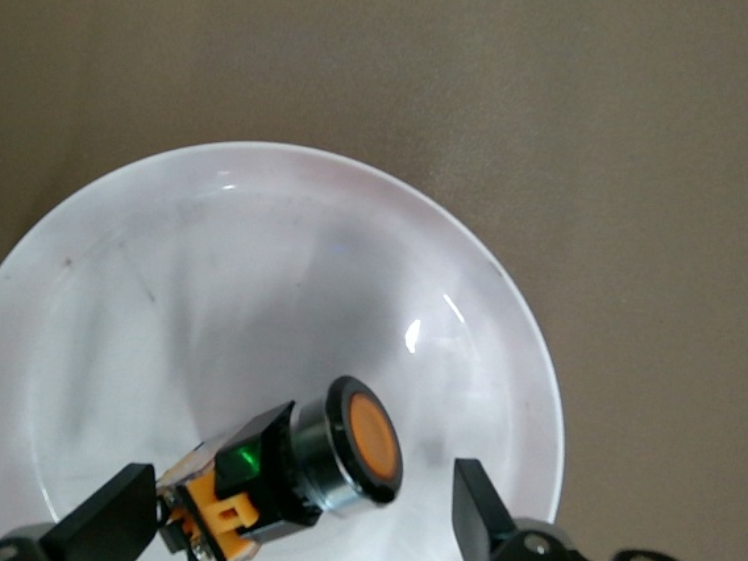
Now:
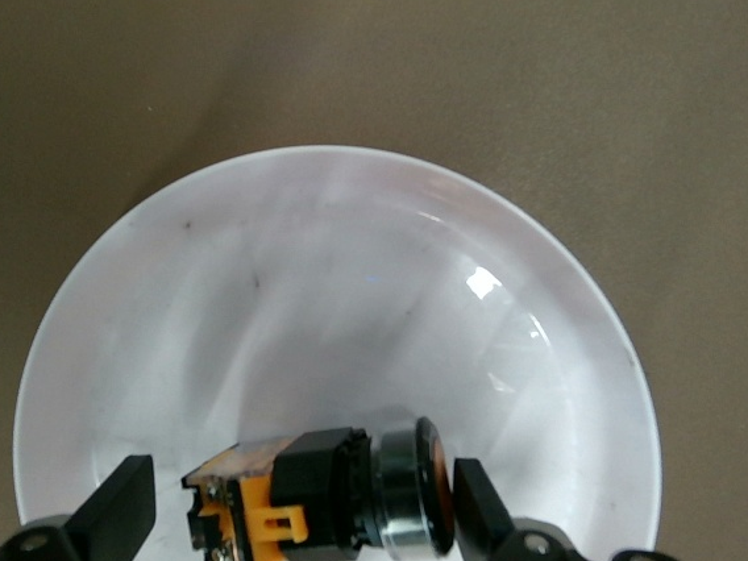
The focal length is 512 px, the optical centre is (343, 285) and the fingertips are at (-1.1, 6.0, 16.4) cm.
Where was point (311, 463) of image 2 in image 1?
[245, 451]
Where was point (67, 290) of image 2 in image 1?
out of view
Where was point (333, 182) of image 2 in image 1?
[191, 183]
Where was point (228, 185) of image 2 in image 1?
[90, 212]
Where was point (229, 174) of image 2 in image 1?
[87, 202]
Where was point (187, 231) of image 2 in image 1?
[69, 267]
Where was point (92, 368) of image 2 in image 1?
[21, 420]
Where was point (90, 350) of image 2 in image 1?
[13, 405]
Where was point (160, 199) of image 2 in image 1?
[27, 245]
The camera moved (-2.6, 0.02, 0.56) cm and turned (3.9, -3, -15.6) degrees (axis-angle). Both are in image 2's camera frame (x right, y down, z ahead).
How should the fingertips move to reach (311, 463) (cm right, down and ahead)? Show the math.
Match in image 1: (245, 451)
Lens distortion: small
Corrected for the turn = (245, 451) rotated by (-3.9, 3, 15.6) degrees = (224, 458)
Disparity in x = 224 - 311 = -87 px
Pixels from centre = 224 - 343 = -119 px
Depth = (focal length * move right - pixels from centre * move ahead) / disparity = (512 * (-2.6) - (-119) * 0.56) / (-87) = (-1331.2 - (-66.64)) / (-87) = -1264.56 / (-87) = 14.5 cm
Right of the camera = (x - centre x) * depth / focal length = (311 - 343) * 14.5 / 512 = -0.9 cm
Down from the camera = (y - centre y) * depth / focal length = (463 - 285) * 14.5 / 512 = 5.0 cm
From the fingertips = (right, down, depth) - fingertips = (-0.9, 5.0, 14.5) - (-1.1, 6.0, 16.4) = (0.2, -1.0, -1.9) cm
Between the fingers? maybe
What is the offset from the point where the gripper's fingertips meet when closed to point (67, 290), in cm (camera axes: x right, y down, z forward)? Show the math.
Match in image 1: out of view, so can't triangulate
Depth ~ 15.2 cm
Right of the camera = (x - centre x) * depth / focal length = (67 - 343) * 15.2 / 512 = -8.2 cm
Down from the camera = (y - centre y) * depth / focal length = (290 - 285) * 15.2 / 512 = 0.1 cm
From the fingertips = (right, down, depth) - fingertips = (-8.2, 0.1, 15.2) - (-1.1, 6.0, 16.4) = (-7.1, -5.9, -1.2) cm
Between the fingers? no
